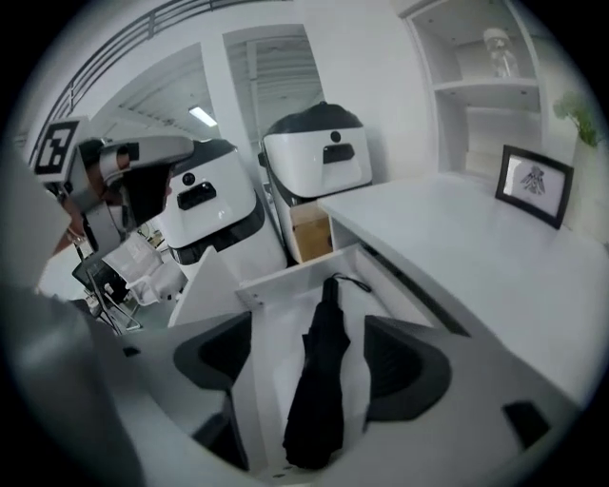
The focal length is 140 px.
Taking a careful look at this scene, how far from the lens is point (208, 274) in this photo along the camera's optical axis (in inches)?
8.58

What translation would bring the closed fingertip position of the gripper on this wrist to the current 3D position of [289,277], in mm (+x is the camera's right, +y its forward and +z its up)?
(-27, 195, -18)

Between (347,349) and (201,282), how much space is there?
27.0 cm

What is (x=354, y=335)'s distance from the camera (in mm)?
228

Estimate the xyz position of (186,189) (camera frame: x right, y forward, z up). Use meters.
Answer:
(-0.480, 0.461, 0.222)

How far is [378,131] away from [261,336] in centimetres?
107.5

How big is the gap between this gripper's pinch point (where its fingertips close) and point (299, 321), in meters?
0.21

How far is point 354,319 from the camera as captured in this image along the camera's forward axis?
25.2 cm

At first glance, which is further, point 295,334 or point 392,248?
point 295,334

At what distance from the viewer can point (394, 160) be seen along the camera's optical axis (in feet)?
2.12

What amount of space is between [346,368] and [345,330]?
0.07 m

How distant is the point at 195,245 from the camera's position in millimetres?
554

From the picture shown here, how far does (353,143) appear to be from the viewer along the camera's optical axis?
1.881 feet

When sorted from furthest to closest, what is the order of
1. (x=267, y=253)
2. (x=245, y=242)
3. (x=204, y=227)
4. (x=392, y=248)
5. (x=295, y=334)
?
(x=267, y=253) > (x=245, y=242) > (x=204, y=227) > (x=295, y=334) > (x=392, y=248)

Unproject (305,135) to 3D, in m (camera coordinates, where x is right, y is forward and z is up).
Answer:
(0.002, 0.510, 0.453)

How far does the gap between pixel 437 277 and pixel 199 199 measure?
72.2 cm

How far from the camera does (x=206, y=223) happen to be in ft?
1.80

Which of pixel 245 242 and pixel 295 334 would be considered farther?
pixel 245 242

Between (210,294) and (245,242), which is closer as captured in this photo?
(210,294)

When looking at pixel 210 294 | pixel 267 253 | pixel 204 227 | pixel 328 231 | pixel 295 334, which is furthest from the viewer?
pixel 267 253

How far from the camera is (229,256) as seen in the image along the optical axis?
63.8 cm

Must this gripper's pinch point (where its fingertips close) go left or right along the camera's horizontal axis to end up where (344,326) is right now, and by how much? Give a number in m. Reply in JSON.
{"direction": "right", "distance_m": 0.082}

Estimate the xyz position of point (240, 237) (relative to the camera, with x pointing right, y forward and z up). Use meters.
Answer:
(-0.308, 0.641, 0.034)

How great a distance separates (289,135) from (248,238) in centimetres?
49.9

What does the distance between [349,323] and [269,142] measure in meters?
0.80

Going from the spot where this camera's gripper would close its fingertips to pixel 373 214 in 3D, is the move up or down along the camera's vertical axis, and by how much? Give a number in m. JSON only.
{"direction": "up", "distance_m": 0.093}

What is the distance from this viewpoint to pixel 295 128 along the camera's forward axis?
1.640 ft
